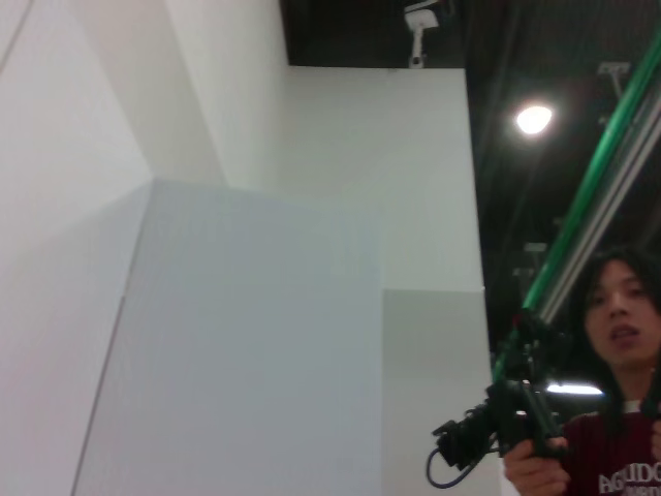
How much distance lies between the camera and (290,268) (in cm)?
98.4

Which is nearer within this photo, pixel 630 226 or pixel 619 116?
pixel 619 116

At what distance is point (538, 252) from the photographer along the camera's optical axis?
490.0cm

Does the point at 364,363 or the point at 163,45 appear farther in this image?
the point at 163,45

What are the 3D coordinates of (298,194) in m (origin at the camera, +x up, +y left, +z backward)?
(0.205, 0.091, -2.294)

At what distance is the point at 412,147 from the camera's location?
7.872ft

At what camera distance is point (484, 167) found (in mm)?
4145

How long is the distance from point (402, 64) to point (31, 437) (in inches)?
90.27

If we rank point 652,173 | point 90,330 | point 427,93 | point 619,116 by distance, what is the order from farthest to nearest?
point 652,173 > point 619,116 > point 427,93 > point 90,330

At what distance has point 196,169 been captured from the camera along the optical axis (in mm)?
1346

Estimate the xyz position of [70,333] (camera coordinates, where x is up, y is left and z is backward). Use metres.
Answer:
(-0.101, 0.309, -0.775)

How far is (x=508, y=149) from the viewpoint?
398.8 centimetres

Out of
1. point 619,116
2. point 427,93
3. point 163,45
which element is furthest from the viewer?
point 619,116

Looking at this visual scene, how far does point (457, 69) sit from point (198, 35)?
5.045 ft

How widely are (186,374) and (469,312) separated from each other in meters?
1.294

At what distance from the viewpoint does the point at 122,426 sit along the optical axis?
82.9 cm

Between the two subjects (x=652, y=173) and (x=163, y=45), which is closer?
(x=163, y=45)

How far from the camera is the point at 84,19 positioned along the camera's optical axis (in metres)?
0.836

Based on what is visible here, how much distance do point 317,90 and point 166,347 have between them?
1.882m

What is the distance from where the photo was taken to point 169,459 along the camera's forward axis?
81.3 centimetres

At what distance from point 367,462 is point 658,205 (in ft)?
13.444

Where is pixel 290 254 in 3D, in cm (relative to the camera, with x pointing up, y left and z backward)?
(-0.6, 5.3, -99.7)

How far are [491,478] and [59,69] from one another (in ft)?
4.959
